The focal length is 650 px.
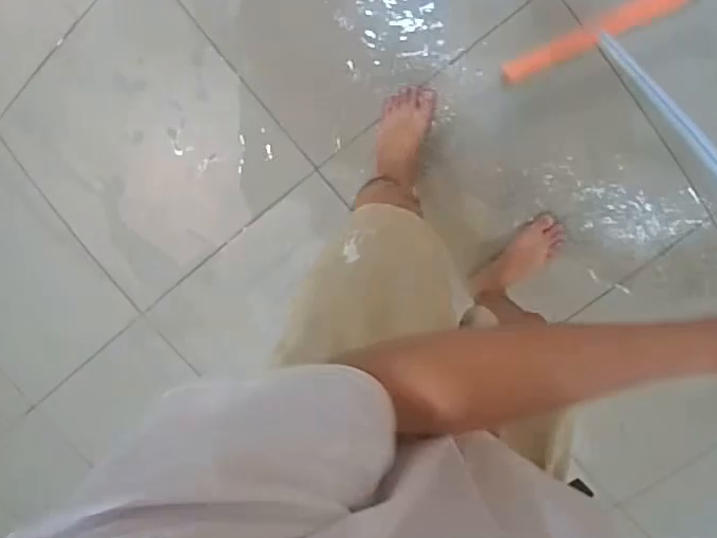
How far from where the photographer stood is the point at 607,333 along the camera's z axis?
0.362 meters

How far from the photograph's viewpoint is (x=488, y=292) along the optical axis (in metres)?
1.236

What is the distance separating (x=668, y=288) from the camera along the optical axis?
125.8 centimetres

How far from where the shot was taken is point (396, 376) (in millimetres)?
374

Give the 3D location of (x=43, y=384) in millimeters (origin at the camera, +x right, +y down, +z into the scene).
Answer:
(-860, 342, 1620)

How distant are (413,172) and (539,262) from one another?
1.040 ft

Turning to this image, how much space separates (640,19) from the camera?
104.2cm

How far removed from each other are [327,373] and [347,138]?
95.4cm

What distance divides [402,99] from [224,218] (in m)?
0.461

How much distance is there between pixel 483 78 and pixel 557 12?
0.192 meters

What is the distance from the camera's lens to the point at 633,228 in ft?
4.110

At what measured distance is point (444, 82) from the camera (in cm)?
119.2

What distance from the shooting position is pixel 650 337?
1.186ft

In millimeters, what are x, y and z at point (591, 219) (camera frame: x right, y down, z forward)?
(470, -94, 1261)

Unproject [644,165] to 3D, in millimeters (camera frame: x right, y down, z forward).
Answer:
(575, -197, 1210)

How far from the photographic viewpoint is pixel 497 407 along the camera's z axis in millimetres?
378
